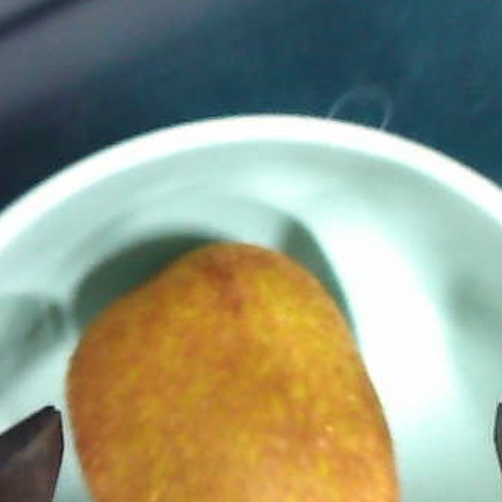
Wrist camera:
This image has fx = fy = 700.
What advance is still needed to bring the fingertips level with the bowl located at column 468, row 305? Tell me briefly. Looks like 3.8 centimeters.
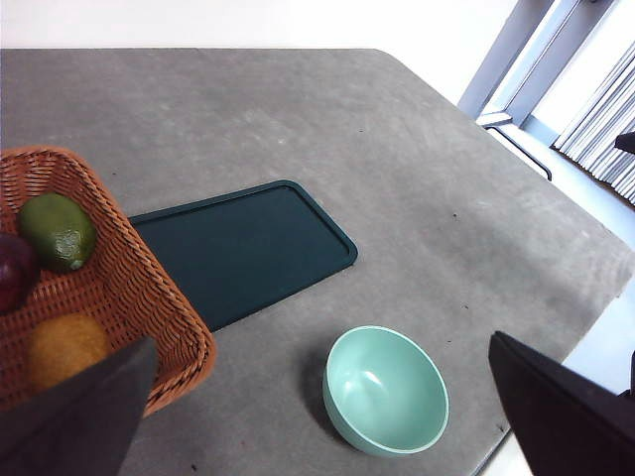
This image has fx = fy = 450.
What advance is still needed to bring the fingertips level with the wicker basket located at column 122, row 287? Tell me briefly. Looks like 26.2 centimeters.
